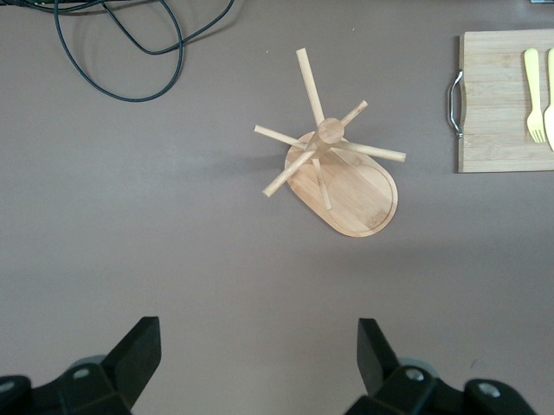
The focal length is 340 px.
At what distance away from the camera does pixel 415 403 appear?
0.092 meters

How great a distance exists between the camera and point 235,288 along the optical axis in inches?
24.32

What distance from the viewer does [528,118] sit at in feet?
1.877

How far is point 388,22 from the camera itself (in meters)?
0.583

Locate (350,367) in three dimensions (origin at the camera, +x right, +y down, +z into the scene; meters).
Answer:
(0.132, 0.295, 0.627)

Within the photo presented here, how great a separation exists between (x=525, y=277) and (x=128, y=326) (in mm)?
741

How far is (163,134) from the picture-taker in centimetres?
59.9

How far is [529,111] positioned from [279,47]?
1.469 ft

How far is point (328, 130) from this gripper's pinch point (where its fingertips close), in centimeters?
20.6

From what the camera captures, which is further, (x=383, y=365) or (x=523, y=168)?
(x=523, y=168)

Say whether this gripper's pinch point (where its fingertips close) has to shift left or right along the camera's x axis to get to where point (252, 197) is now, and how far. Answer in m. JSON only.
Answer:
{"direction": "left", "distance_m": 0.039}

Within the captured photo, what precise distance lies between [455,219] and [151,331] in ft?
1.963

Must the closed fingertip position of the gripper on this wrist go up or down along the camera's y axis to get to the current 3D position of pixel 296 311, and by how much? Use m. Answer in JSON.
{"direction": "down", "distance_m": 0.124}

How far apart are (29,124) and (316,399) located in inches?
28.83

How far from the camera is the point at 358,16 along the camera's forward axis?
583 mm

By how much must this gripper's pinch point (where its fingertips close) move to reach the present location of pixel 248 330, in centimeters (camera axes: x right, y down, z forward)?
(-4.9, 16.0, 45.9)

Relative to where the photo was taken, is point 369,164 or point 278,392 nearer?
point 369,164

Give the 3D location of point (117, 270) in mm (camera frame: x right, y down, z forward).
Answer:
(-300, 109, 616)

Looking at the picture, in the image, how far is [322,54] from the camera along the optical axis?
1.929ft

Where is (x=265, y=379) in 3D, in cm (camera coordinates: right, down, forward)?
(-2.7, 31.9, 63.0)

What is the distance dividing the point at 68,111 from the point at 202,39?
10.69 inches

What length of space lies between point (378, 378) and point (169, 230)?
54.8 cm

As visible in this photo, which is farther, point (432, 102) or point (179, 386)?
point (179, 386)

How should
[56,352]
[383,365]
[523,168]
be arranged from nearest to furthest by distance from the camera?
[383,365], [523,168], [56,352]

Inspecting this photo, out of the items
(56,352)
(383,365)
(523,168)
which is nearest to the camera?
(383,365)

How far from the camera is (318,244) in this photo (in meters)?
0.611

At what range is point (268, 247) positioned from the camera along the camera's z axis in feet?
2.008
